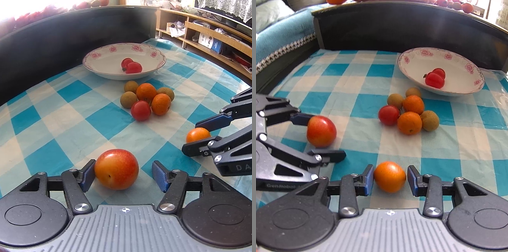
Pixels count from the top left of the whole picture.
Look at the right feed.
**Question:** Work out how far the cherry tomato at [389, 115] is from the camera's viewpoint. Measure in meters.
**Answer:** About 0.199 m.

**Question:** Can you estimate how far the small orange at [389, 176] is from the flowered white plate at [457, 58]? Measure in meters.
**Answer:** About 0.320 m.

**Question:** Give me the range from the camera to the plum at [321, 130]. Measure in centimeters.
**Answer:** About 16.4 cm.

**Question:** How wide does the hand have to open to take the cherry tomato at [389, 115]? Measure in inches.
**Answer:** About 1.2 in.

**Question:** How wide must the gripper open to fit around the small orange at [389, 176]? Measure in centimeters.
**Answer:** About 3.1 cm.

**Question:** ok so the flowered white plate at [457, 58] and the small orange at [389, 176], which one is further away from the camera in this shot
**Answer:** The flowered white plate.

